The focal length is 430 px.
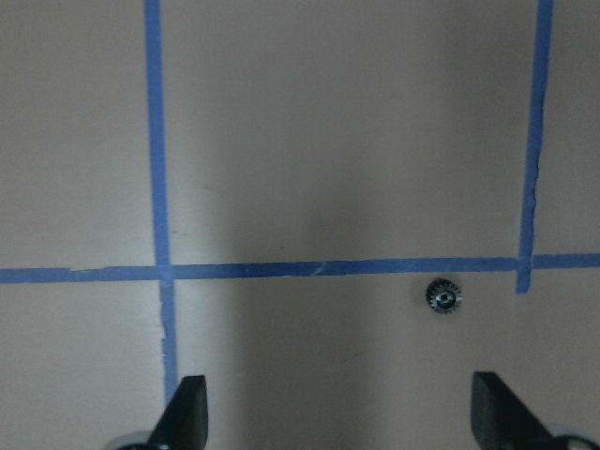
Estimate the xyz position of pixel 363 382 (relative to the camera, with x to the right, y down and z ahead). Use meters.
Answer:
(0.043, 0.109, 0.305)

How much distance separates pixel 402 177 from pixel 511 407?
0.183 metres

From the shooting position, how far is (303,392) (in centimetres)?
30.6

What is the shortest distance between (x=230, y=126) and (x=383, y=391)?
0.210 m

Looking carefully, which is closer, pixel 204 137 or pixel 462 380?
pixel 204 137

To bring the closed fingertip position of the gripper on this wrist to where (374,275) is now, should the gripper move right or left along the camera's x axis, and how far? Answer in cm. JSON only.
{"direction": "right", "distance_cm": 3.6}

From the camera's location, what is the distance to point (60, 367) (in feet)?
0.989

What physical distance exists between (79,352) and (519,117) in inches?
13.13

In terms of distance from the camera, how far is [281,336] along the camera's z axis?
0.983 ft

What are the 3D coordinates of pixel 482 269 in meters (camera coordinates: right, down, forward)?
(0.121, 0.029, 0.293)

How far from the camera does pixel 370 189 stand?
284 mm

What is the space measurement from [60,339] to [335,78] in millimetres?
255

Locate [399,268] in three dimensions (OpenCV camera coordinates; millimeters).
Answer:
(65, 28, 293)

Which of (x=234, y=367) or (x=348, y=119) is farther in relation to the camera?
(x=234, y=367)

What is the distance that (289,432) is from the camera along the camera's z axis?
1.020 ft

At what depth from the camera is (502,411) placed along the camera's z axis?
0.123 metres

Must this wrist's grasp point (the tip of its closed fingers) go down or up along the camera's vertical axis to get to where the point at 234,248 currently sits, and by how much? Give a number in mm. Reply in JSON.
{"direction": "up", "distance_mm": 43}

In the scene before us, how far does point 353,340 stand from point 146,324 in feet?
0.467

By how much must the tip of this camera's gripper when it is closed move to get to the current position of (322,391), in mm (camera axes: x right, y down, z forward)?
(2, 59, 146)

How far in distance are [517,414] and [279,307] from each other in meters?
0.194

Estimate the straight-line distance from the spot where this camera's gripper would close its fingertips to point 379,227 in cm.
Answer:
14.5

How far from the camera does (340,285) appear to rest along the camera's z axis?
11.58 inches

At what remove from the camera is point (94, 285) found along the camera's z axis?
293mm

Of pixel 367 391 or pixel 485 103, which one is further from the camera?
pixel 367 391

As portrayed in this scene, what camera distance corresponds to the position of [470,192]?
0.285 m
